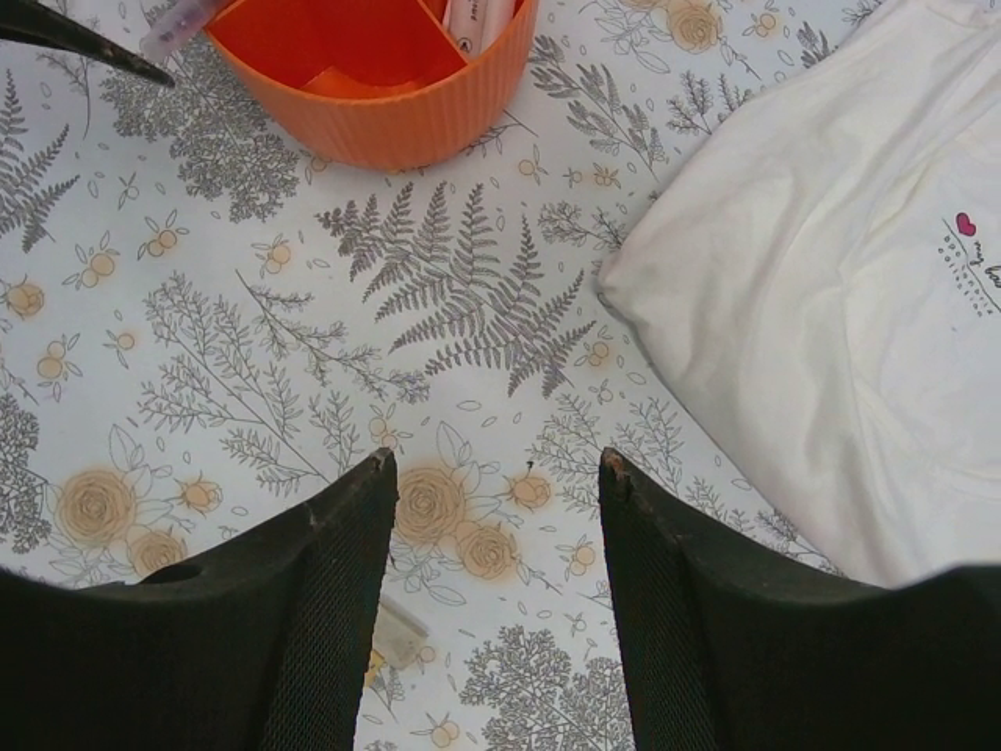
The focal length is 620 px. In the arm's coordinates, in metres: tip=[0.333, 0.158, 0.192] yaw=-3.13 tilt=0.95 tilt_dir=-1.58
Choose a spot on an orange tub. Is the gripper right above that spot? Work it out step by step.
Orange tub: at (366, 79)
Going straight down, the gripper lands at: (488, 443)
Error right in the image ≈ -0.063 m
Error up in the image ≈ 0.181 m
Image right, in the arm's axes = (cos(yaw), sin(yaw)) = (cos(-3.13), sin(-3.13)) = (-1.000, -0.012)
Image up, in the arm's axes = (-sin(yaw), cos(yaw)) = (0.012, -1.000)
Move = error right · image right + error up · image up = -0.063 · (-1.000, -0.012) + 0.181 · (0.012, -1.000) = (0.065, -0.180) m
Target = tip + move = (0.333, 0.158) + (0.065, -0.180) = (0.398, -0.022) m
Distance to move = √(0.065² + (-0.180)²) = 0.191 m
Lined up (within 0.02 m)? 0.191 ≥ 0.02, so no
